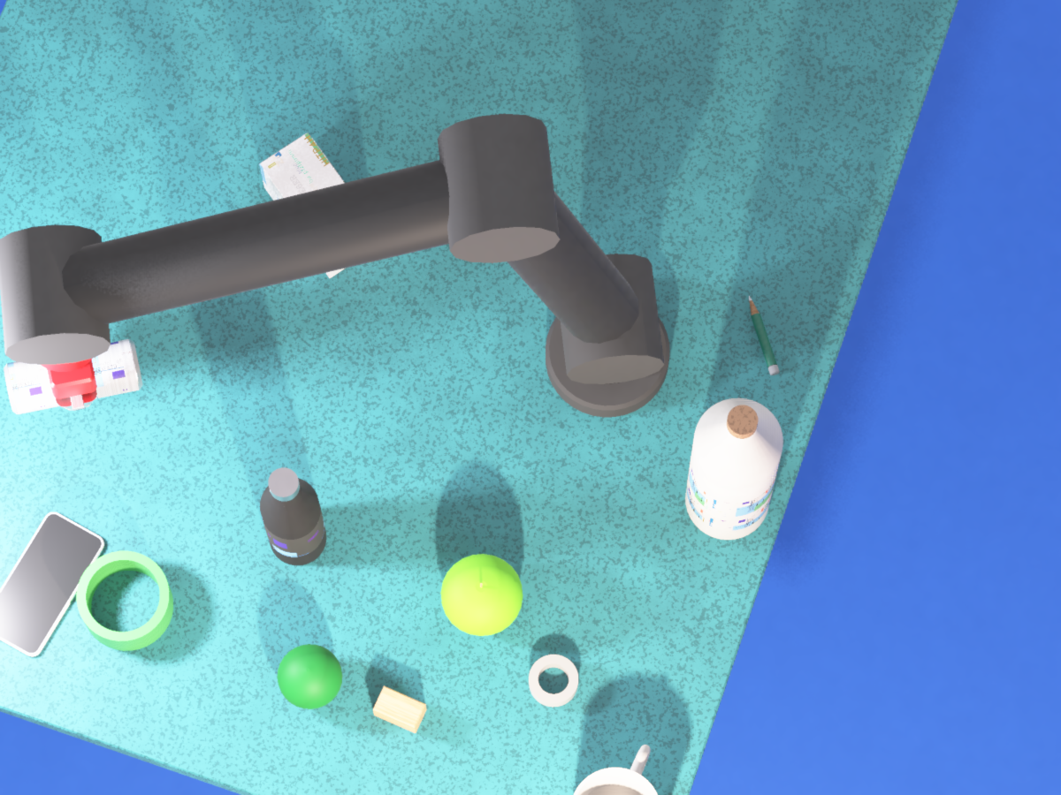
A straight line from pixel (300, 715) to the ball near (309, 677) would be 0.07 m long.
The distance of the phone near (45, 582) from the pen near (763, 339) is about 0.79 m.
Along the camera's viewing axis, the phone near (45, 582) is 3.92 m out.
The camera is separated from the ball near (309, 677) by 3.84 m.
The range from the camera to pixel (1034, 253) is 4.97 m.
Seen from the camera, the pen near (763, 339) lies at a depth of 3.99 m.
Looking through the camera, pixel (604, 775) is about 3.80 m away.
